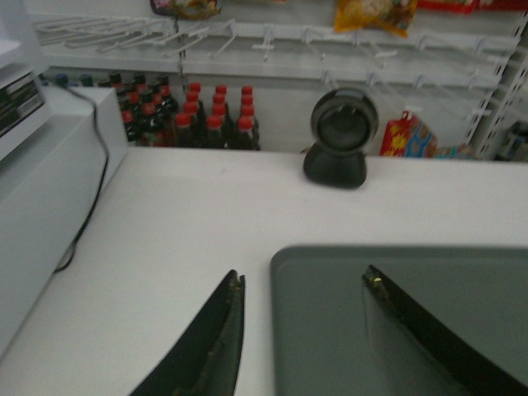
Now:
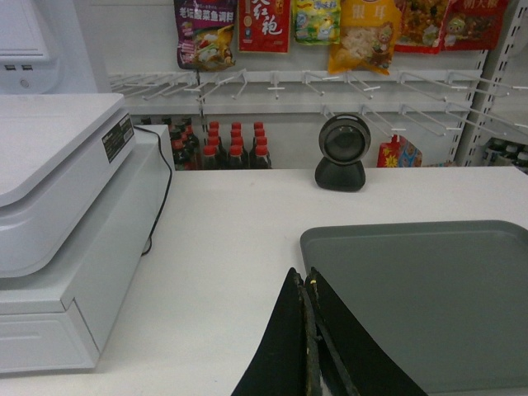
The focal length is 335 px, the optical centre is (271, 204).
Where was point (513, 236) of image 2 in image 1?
out of view
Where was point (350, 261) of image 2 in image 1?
[334, 298]
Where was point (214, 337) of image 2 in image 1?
out of view
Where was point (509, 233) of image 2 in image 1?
out of view
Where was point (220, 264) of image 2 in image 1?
[160, 291]
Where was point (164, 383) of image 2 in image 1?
out of view
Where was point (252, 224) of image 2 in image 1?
[213, 231]
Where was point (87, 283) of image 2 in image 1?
out of view
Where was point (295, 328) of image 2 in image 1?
on the gripper
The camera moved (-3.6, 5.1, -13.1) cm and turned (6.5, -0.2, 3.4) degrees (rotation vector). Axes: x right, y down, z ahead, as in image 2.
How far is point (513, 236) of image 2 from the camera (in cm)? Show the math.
In image 1: out of view, so can't triangulate
Depth by eye ~ 49.8 cm
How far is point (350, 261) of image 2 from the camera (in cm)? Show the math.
In image 1: (334, 298)
Lens distortion: small
With the camera's turn undone = (334, 298) rotated by (-6.5, 0.2, -3.4) degrees = (345, 336)
Disparity in y = 336 - 261 = 75 px
Pixels from centre = 336 - 204 = 132 px
Depth = (focal length * move down - pixels from centre * move ahead) / disparity = (335 * 5.1 - 132 * (-13.1)) / 75 = (1708.5 - (-1729.2)) / 75 = 3437.7 / 75 = 45.8 cm
